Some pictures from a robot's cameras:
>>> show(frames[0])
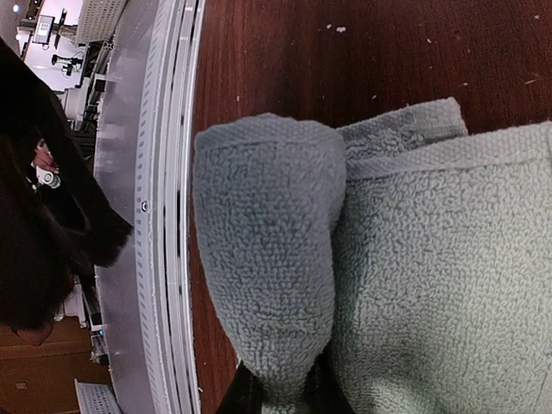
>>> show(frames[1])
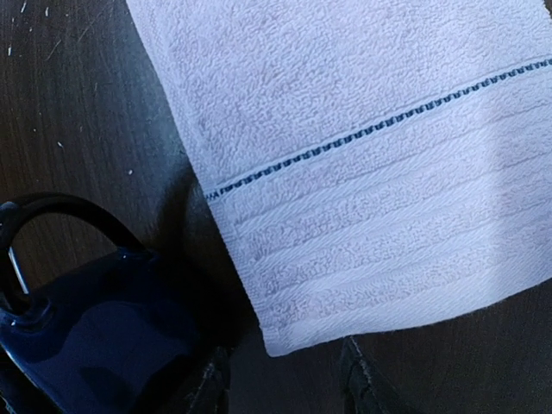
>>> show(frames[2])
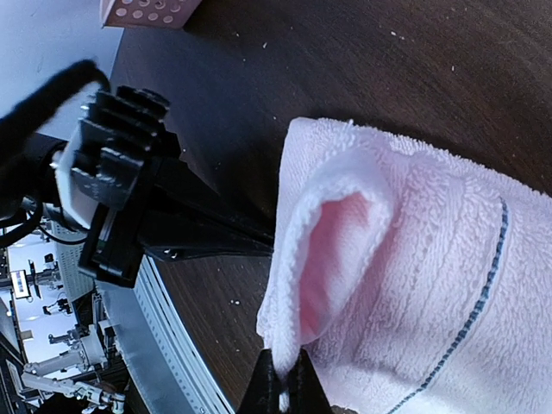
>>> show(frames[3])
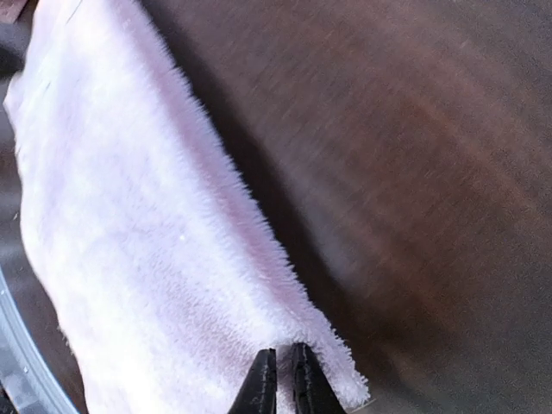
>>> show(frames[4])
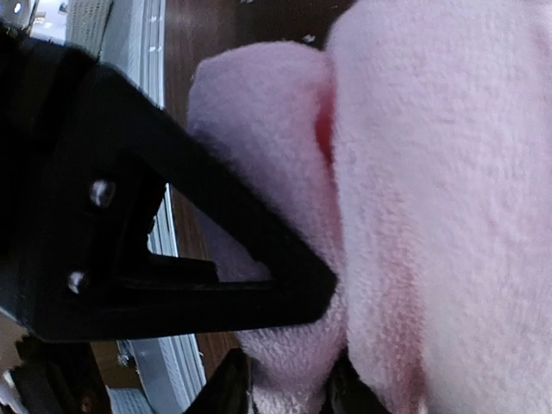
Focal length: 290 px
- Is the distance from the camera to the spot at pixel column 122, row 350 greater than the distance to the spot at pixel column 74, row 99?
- yes
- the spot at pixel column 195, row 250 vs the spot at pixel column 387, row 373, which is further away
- the spot at pixel column 195, row 250
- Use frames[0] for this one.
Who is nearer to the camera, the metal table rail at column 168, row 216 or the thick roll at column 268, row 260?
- the thick roll
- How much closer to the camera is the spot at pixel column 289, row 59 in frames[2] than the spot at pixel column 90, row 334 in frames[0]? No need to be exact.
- 0.48m
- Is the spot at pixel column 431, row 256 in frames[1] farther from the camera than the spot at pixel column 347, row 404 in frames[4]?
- yes
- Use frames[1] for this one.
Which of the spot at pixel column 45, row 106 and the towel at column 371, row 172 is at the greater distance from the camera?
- the spot at pixel column 45, row 106
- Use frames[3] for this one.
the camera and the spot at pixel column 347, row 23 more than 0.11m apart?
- no
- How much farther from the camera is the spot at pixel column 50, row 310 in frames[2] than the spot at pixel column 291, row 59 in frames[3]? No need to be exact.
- 2.35m
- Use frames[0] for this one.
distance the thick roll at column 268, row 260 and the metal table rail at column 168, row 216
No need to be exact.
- 0.17m
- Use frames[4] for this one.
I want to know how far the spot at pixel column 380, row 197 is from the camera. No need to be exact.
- 0.06m
